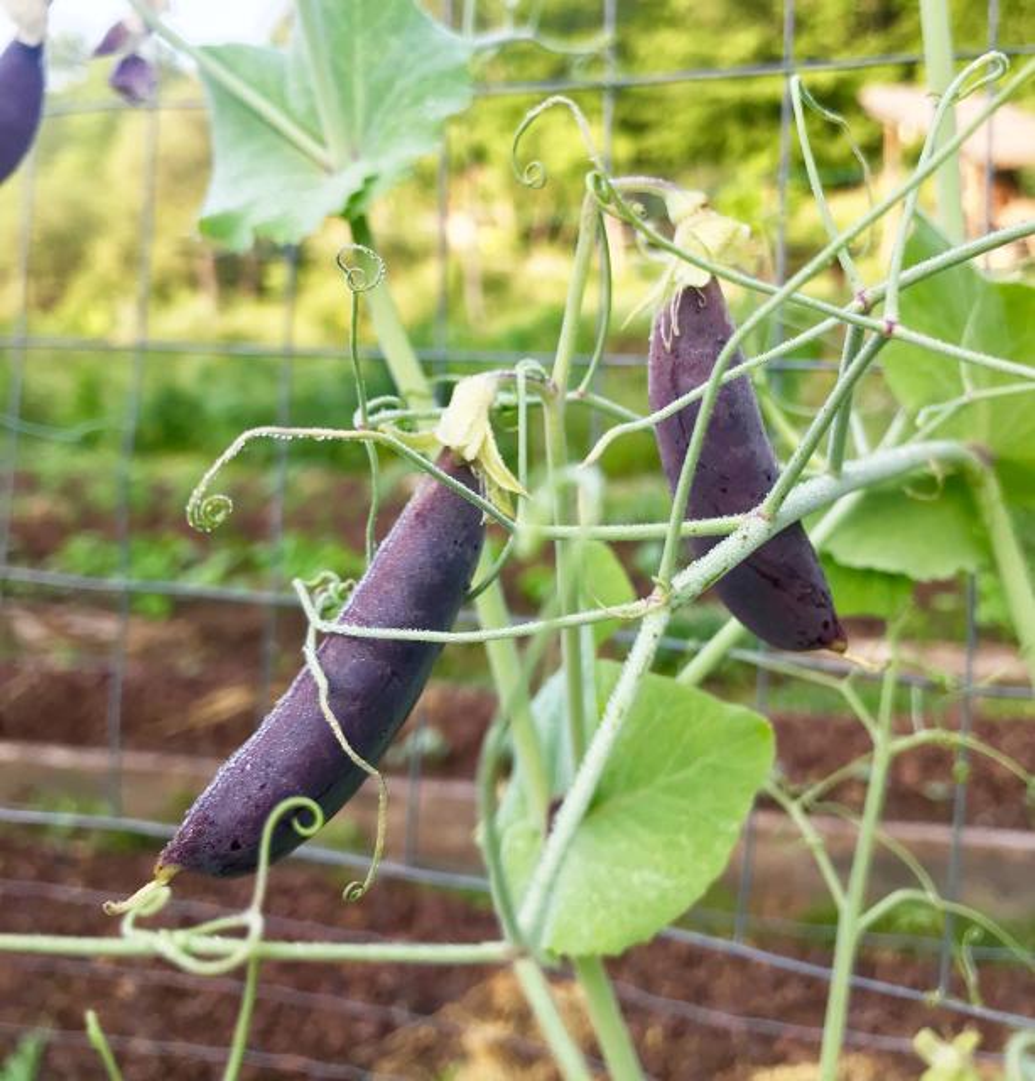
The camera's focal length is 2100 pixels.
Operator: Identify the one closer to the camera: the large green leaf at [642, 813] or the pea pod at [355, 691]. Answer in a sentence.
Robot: It looks like the pea pod is nearer.
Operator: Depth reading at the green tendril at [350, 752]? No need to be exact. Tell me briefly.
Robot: Close to 301mm.
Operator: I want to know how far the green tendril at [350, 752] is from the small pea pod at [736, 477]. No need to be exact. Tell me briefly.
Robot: approx 76mm
